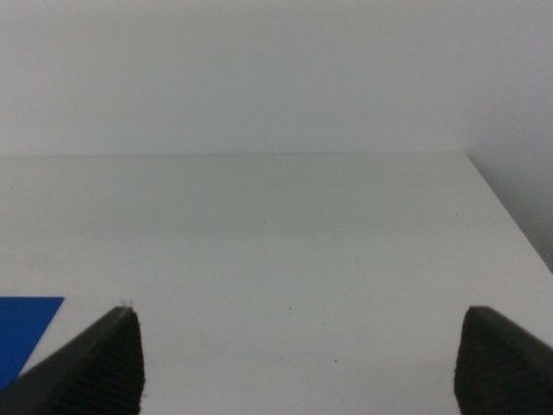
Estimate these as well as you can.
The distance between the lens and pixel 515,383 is 9.4 cm.
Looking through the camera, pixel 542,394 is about 8.6 cm away.
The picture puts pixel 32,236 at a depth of 48.3 cm.
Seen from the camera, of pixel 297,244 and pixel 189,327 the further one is pixel 297,244.
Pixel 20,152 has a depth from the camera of 64.0 cm.
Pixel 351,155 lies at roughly 64.4 cm from the camera.
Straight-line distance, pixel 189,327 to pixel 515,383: 29.6 cm.
